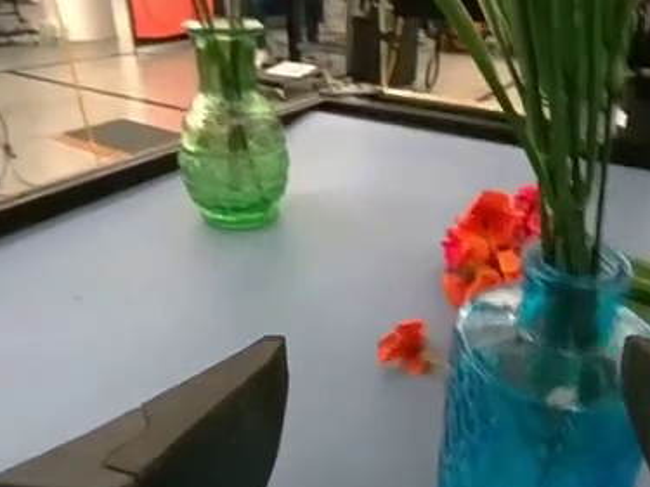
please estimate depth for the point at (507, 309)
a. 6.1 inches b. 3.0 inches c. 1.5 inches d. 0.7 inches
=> a
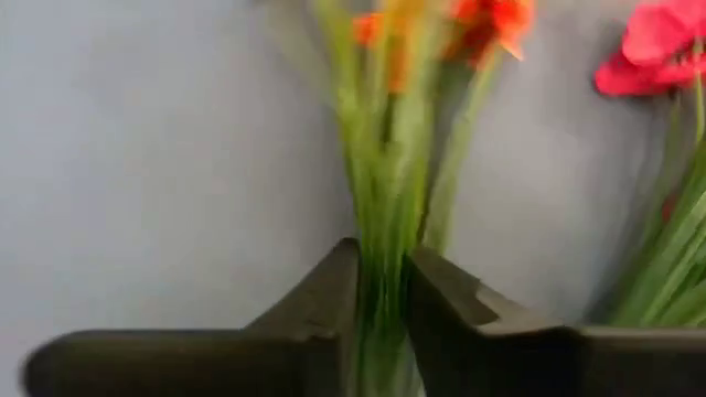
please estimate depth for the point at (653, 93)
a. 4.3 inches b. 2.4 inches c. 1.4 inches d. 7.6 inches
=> a
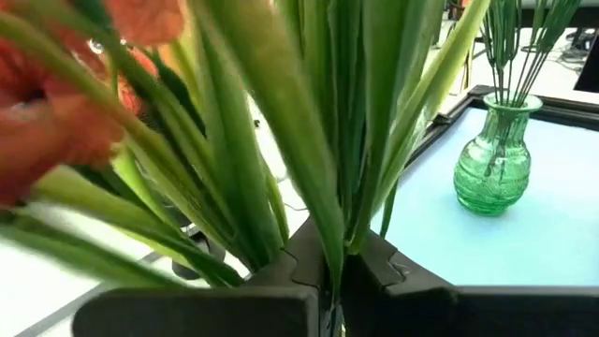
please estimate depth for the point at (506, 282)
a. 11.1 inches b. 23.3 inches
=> a
